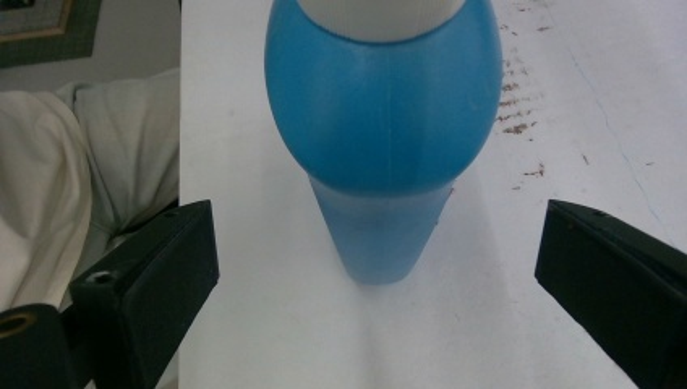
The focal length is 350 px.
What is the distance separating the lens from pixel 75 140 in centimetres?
39.4

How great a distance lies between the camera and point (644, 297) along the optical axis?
2.55 inches

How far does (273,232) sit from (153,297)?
16.8cm

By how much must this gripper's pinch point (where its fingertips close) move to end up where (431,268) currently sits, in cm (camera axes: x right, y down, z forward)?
(4.6, 3.9, 10.4)

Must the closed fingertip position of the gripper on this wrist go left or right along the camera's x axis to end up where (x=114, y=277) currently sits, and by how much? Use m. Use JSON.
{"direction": "left", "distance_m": 0.048}

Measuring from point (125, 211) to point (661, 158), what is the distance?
0.522m

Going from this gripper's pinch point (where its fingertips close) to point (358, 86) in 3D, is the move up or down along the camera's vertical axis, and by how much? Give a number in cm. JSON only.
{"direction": "up", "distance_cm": 2.6}

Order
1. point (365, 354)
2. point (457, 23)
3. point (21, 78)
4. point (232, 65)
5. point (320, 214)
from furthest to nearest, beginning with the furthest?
point (21, 78), point (232, 65), point (320, 214), point (365, 354), point (457, 23)

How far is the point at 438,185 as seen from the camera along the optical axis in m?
0.074

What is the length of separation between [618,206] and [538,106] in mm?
84

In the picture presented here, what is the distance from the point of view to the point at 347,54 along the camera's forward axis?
0.061 m

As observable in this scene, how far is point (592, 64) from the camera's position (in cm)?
25.9

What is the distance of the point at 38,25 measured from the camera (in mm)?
1158

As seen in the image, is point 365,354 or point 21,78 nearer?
point 365,354

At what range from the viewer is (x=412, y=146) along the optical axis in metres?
0.067

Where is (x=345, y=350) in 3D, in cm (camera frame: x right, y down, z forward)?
(0.2, 9.1, 20.4)

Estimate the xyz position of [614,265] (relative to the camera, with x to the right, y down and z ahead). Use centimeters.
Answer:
(5.5, 1.4, 7.1)

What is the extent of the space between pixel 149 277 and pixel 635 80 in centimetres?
32.4

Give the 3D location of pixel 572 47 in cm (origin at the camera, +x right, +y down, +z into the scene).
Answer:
(17.4, -11.1, 26.5)

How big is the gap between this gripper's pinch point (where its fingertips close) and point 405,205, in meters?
0.034

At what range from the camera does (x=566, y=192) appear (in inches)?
8.93

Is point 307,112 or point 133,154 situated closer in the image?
point 307,112

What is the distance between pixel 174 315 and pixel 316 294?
0.492 ft

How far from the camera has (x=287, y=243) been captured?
229 millimetres

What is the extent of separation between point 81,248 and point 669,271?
0.438m

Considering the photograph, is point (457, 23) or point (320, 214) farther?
point (320, 214)

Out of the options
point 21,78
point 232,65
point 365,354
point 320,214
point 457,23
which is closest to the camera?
point 457,23
